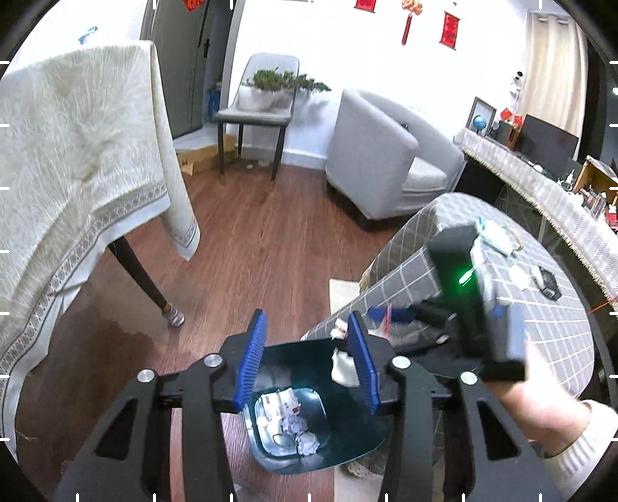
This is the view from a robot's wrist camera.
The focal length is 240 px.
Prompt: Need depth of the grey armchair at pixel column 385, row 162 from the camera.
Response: ~93.4 centimetres

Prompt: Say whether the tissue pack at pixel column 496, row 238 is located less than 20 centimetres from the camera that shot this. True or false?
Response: false

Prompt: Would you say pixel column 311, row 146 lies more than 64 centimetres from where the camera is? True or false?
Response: true

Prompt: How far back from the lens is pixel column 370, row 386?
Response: ~7.1 centimetres

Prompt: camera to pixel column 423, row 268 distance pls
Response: ~28.9 centimetres

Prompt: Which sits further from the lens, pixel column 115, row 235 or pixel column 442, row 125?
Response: pixel column 442, row 125

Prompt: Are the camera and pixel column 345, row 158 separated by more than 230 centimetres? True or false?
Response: false

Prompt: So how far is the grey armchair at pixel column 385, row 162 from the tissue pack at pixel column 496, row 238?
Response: ~75.2 centimetres

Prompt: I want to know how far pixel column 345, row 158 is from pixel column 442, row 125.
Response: ~98.0 centimetres

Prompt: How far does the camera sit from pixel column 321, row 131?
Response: ~152.0 centimetres

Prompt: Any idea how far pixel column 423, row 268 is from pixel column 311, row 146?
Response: ~154.3 centimetres

